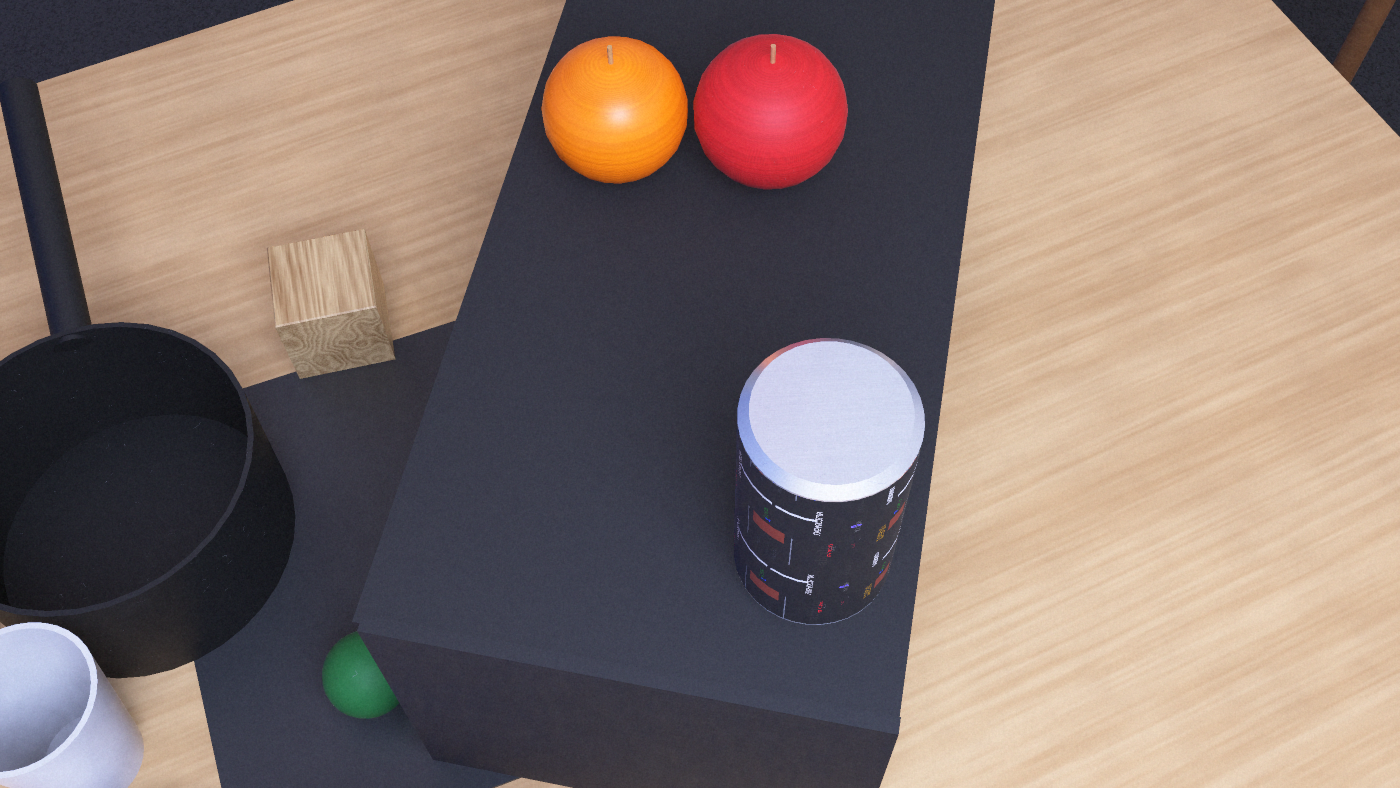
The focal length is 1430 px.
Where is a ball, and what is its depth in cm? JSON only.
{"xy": [356, 680], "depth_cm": 72.4}
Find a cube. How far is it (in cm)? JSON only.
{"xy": [330, 303], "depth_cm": 82.3}
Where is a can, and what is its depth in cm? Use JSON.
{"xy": [823, 477], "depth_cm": 48.6}
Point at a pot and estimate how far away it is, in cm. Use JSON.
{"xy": [125, 464], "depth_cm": 83.3}
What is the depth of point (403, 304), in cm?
89.6
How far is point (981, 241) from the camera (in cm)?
91.6
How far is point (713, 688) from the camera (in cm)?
57.4
